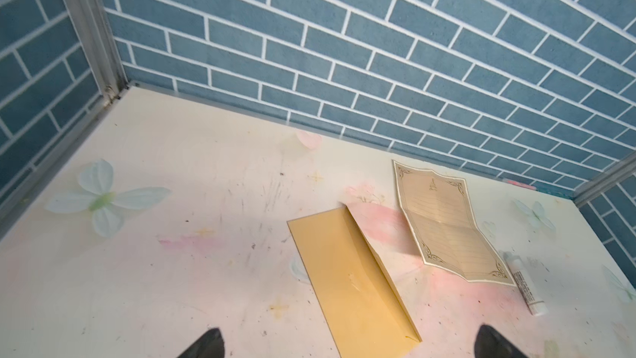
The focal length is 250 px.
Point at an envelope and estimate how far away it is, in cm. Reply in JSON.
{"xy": [370, 324], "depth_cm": 34.4}
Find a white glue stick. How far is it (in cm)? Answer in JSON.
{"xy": [536, 305], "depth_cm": 44.0}
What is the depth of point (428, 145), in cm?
63.3
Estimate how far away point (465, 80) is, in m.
0.507
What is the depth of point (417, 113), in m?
0.562
